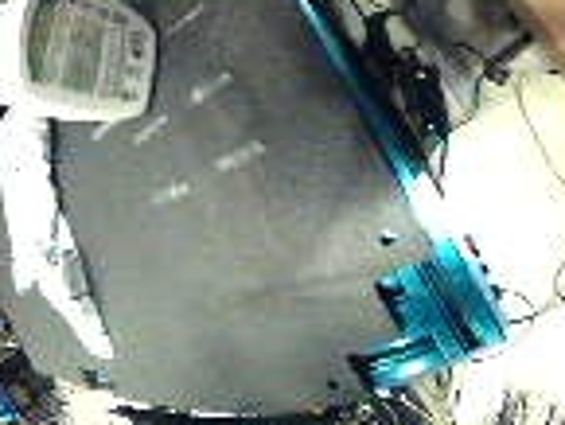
(1) What's the camera depth reading for the spot at [278, 200]? (Unit: cm) Just the number.
Solution: 21.5
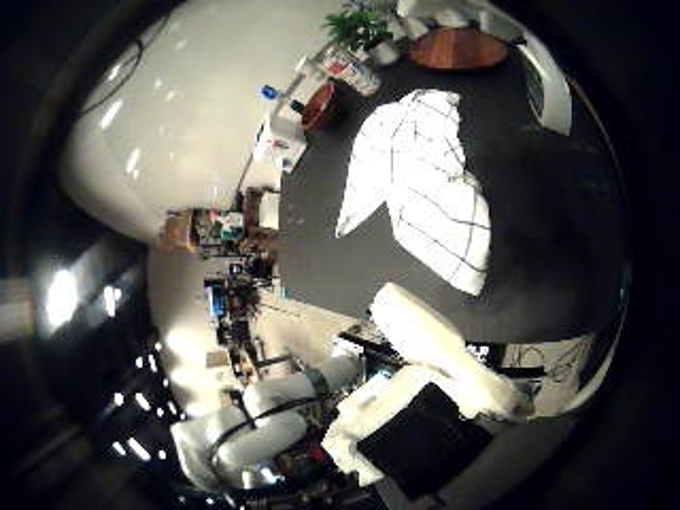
(2) What's the camera depth reading for the spot at [311, 268]? (Unit: cm) Just the number.
Solution: 51.9
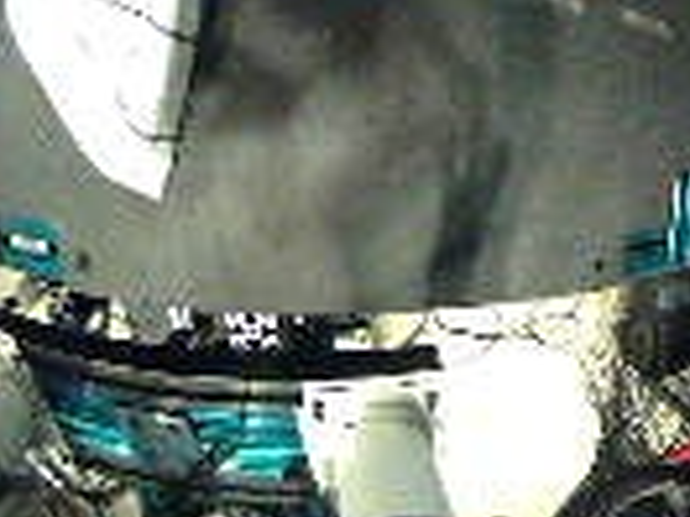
(3) What's the camera depth reading for the spot at [269, 242]? (Unit: cm) Just the number.
Solution: 25.9
